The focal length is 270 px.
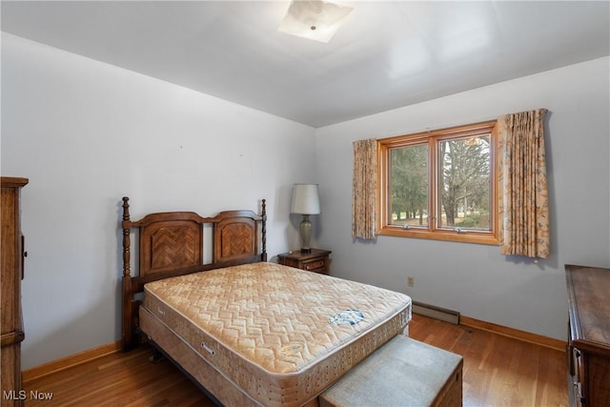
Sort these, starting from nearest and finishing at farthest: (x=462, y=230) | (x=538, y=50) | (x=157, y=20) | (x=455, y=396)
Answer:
1. (x=455, y=396)
2. (x=157, y=20)
3. (x=538, y=50)
4. (x=462, y=230)

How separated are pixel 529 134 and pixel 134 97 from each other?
3.50 metres

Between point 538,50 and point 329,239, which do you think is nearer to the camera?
point 538,50

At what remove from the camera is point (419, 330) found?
2744 millimetres

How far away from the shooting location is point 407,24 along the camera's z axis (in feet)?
5.78

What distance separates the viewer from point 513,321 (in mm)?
2568

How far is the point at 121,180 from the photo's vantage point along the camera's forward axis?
238 cm

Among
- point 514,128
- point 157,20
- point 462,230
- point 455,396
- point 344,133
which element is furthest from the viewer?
point 344,133

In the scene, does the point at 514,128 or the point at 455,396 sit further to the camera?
the point at 514,128

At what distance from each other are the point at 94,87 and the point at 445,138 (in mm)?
3402

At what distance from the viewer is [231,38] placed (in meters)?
1.92

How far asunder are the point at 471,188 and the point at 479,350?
5.11 ft

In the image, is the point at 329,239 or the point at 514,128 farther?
the point at 329,239

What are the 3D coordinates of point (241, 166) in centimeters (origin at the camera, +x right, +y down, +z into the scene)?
(-75, -44, 326)

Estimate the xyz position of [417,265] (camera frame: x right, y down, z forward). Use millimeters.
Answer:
(1302, 714, 3162)

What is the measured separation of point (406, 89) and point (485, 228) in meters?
1.64

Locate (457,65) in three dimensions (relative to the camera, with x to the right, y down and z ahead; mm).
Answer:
(1271, -1148, 2279)

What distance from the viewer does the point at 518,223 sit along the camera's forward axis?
2453 millimetres

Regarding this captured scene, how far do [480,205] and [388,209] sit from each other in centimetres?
103

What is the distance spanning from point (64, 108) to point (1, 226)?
1337 mm

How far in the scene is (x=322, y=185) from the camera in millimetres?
4145

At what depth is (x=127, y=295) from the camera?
232 cm

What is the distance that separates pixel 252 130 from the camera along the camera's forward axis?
3.38m
